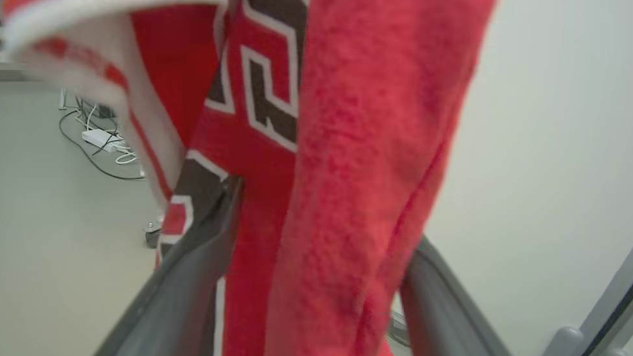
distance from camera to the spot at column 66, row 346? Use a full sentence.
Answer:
The distance between the lens and the spot at column 66, row 346 is 581 mm.
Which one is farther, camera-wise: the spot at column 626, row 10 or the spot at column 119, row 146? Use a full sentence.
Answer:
Of the two, the spot at column 626, row 10 and the spot at column 119, row 146, the farther is the spot at column 119, row 146.
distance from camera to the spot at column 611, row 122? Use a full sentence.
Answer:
Looking through the camera, the spot at column 611, row 122 is about 478 mm away.
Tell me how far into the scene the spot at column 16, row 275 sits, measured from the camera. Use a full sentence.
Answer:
Measured from the camera, the spot at column 16, row 275 is 695 mm away.
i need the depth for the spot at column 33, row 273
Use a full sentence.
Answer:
The camera sees the spot at column 33, row 273 at a depth of 709 mm.
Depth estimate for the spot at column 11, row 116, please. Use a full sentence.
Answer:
By my estimate, the spot at column 11, row 116 is 1509 mm from the camera.
